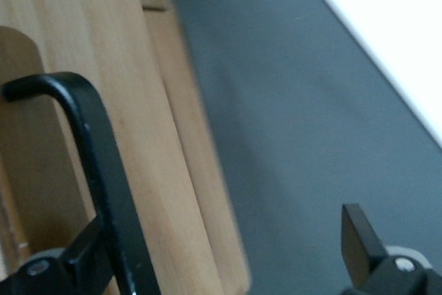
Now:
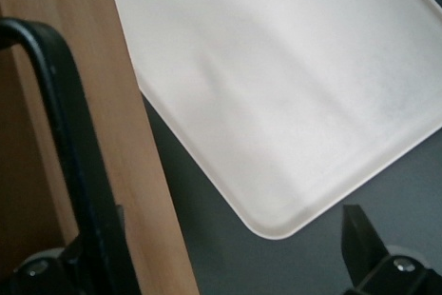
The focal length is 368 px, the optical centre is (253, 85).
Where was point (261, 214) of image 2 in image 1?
out of view
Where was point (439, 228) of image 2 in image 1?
out of view
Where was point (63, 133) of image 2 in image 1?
on the gripper
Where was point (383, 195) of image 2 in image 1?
out of view
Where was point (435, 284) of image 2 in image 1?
on the gripper
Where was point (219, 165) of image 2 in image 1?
out of view
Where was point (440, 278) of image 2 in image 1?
on the gripper
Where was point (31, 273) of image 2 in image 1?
on the gripper
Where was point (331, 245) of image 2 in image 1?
out of view
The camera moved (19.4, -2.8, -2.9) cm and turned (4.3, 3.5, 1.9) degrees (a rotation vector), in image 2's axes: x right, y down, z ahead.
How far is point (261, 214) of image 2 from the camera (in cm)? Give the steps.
Same point in image 1: out of view, so can't triangulate
Depth ≈ 36.5 cm
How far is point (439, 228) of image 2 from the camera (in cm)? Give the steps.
Same point in image 1: out of view, so can't triangulate
Depth ≈ 32.5 cm
